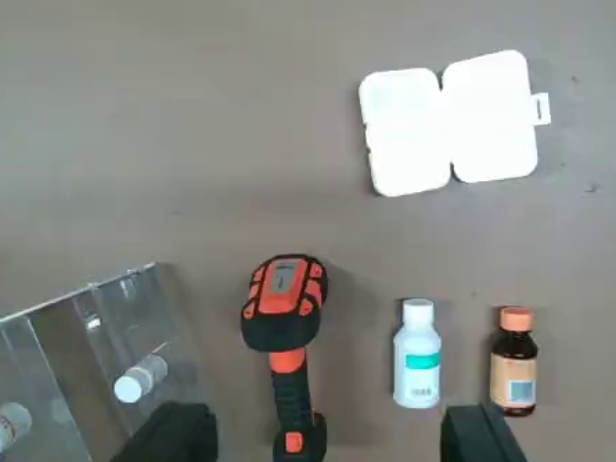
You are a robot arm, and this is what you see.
point <427, 343> depth	0.491 metres
d(point <399, 173>, the orange-black barcode scanner near <283, 357>)	0.194 metres
point <144, 267> depth value	0.553 metres
